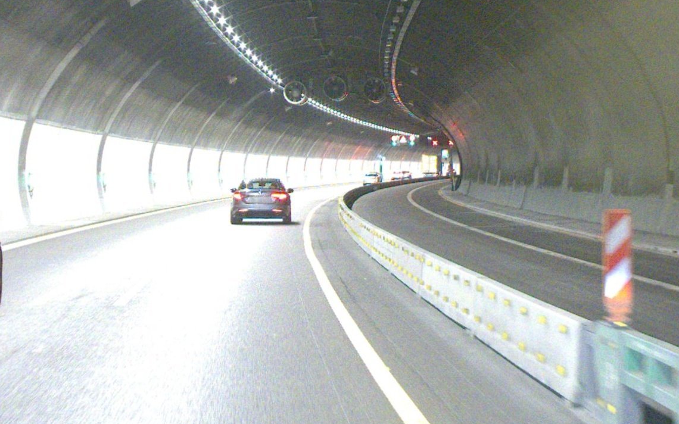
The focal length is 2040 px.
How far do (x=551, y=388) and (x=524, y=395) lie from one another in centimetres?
58

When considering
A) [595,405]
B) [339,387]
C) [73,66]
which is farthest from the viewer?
[73,66]

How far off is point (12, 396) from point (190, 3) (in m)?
52.1

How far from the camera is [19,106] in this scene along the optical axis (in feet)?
172

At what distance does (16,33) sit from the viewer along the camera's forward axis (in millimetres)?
45521

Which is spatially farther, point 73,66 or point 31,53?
point 73,66

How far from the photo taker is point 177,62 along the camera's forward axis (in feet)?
261

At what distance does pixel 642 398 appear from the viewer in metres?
11.8

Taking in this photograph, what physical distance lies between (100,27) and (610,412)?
44.4m

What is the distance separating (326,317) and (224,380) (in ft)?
21.3

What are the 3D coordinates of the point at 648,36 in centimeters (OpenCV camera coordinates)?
(719, -405, 4786)

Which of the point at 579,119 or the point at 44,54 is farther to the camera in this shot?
the point at 579,119

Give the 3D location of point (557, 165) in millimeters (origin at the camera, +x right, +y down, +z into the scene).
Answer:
(8179, -1745, 77036)

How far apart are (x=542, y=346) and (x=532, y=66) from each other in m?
54.9

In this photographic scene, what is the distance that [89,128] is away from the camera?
68.4m

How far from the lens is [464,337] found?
19.3 m

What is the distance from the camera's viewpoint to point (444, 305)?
2395 centimetres

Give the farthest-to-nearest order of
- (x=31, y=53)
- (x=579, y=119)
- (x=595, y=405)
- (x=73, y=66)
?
(x=579, y=119) → (x=73, y=66) → (x=31, y=53) → (x=595, y=405)

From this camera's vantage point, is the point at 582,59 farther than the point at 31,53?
Yes

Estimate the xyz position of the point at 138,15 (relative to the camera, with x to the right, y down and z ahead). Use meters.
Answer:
(-5.88, -5.72, 59.55)

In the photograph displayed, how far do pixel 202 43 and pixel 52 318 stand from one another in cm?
5852

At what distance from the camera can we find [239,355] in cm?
1736

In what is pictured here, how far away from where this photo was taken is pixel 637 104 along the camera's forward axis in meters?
54.8
